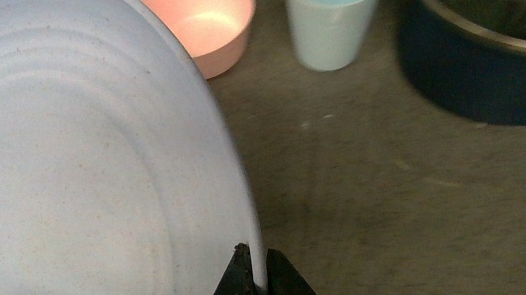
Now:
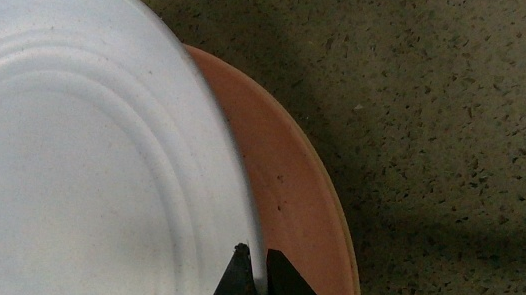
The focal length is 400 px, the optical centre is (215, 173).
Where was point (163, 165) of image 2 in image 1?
moved
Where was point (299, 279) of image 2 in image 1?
on the gripper
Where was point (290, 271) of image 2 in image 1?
on the gripper
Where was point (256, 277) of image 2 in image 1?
on the gripper
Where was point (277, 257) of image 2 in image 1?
on the gripper
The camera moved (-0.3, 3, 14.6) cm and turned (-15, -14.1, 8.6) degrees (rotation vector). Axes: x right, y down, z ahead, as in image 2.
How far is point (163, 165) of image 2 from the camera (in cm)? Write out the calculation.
Match in image 1: it moved, so can't triangulate
Depth by eye ≈ 12.9 cm
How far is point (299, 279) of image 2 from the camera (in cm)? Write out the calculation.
Match in image 1: it moves with the camera, so can't triangulate
Depth by eye ≈ 8.7 cm
